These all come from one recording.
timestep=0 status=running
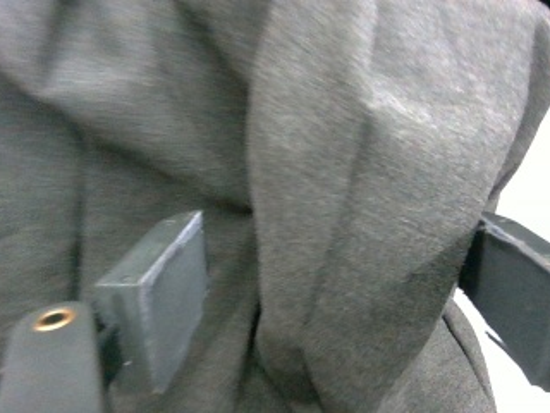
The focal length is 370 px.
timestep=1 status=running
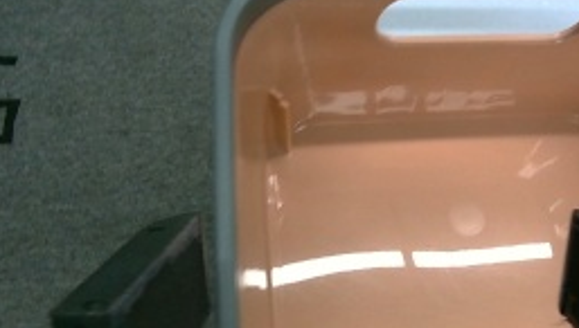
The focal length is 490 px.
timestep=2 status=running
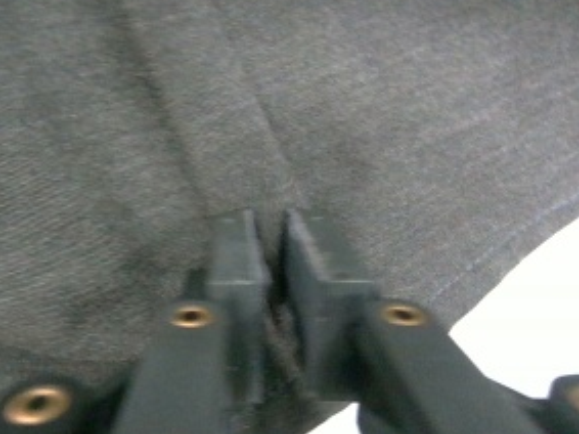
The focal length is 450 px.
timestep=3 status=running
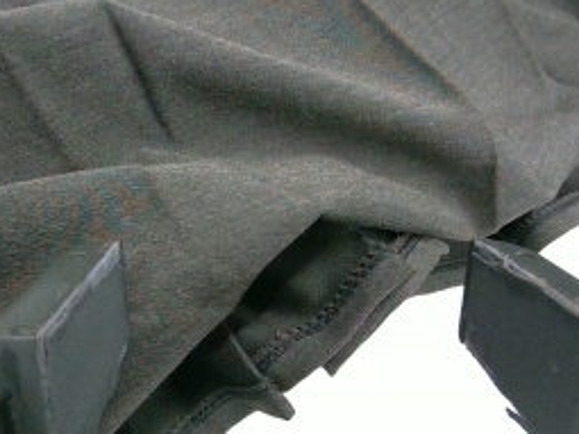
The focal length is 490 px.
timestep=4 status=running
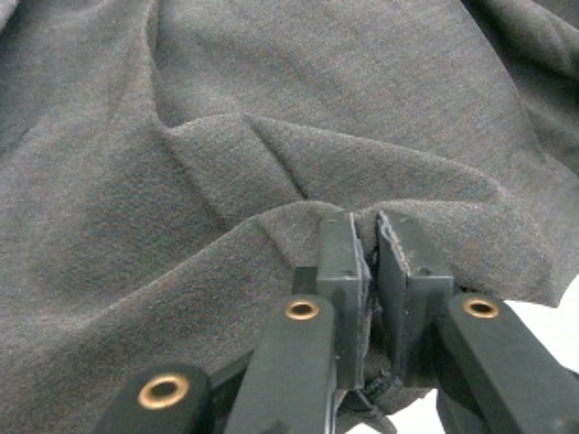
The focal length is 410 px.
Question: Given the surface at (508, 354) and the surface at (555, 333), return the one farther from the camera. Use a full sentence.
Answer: In this photo, of the surface at (508, 354) and the surface at (555, 333), the more distant one is the surface at (555, 333).

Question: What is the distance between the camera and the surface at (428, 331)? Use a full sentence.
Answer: In camera coordinates, the surface at (428, 331) has a depth of 7.7cm.

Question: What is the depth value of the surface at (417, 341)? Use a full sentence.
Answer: Along the camera's viewing axis, the surface at (417, 341) is 7.7cm out.

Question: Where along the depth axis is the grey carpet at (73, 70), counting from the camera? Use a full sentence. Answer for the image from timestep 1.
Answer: The depth at the grey carpet at (73, 70) is 104.7cm.

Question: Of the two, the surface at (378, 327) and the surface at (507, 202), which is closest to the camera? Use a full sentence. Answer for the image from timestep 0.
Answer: Looking at the surface at (378, 327) and the surface at (507, 202), the camera sits closer to the surface at (378, 327).

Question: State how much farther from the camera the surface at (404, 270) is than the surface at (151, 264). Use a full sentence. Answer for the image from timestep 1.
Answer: The difference in camera distance, the surface at (404, 270) minus the surface at (151, 264), is 12.8cm.

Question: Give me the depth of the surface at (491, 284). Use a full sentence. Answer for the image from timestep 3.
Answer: The range from the camera to the surface at (491, 284) is 9.1cm.

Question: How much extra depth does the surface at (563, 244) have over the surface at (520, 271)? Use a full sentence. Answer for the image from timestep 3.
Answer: The depth gap between the surface at (520, 271) and the farther surface at (563, 244) is 20.0cm.

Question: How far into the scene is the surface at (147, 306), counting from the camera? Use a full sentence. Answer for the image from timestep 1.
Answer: The surface at (147, 306) sits 7.4cm from the camera.

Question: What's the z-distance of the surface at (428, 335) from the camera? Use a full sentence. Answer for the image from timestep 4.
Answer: The surface at (428, 335) is at a depth of 7.7cm.

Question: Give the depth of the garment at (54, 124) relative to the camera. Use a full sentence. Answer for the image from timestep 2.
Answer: From the lens, the garment at (54, 124) is about 10.6cm away.

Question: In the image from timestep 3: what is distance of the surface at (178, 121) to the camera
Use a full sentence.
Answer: The distance between the camera and the surface at (178, 121) comes out to 15.7cm.

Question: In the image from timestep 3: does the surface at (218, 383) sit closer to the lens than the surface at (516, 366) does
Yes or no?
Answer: no

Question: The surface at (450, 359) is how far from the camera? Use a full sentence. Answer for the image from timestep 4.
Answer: The range from the camera to the surface at (450, 359) is 6.6cm.

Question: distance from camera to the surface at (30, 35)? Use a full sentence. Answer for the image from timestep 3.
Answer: The surface at (30, 35) sits 13.6cm from the camera.

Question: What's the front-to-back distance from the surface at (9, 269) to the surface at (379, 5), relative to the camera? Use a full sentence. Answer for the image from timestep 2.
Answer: The extra depth of the surface at (379, 5) over the surface at (9, 269) is 6.2cm.

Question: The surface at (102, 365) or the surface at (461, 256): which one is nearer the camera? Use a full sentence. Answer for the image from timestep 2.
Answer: The nearer to the camera, of the surface at (102, 365) and the surface at (461, 256), is the surface at (102, 365).

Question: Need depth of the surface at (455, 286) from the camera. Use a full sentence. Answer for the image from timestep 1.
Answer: In camera coordinates, the surface at (455, 286) has a depth of 20.3cm.

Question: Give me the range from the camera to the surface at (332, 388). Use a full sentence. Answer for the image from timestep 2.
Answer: In camera coordinates, the surface at (332, 388) has a depth of 8.2cm.

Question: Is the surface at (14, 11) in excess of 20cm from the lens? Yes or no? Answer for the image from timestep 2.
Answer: no

